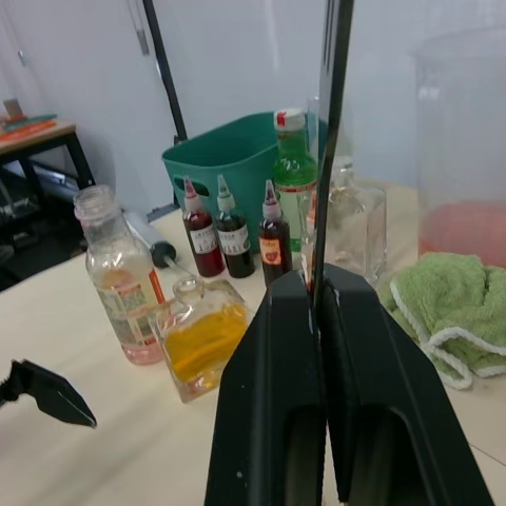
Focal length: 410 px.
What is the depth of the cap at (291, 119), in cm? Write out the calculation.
Physical size ≈ 3.8 cm
Opposite edges: (274, 121), (304, 118)
Apparent size = √((304 − 274)² + (121 − 118)²) = 30 px
Depth = focal length × physical size / apparent size = 410 × 3.8 / 30 = 51.9 cm
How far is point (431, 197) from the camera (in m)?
0.457
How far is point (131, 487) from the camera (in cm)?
33.3
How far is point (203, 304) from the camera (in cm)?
38.6
